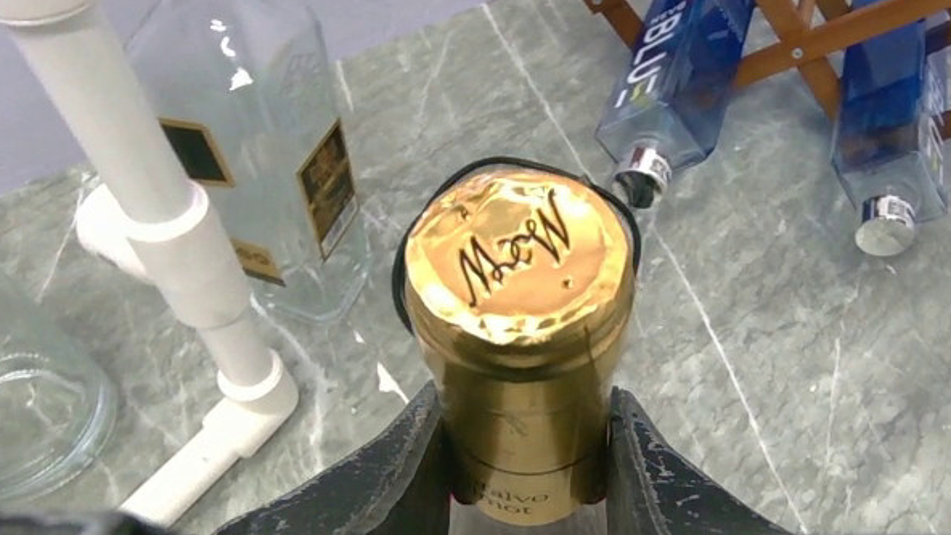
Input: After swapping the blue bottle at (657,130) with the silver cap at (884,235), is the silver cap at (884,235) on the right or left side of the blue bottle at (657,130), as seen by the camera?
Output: left
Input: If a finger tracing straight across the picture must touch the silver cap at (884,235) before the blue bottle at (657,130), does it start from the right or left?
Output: right
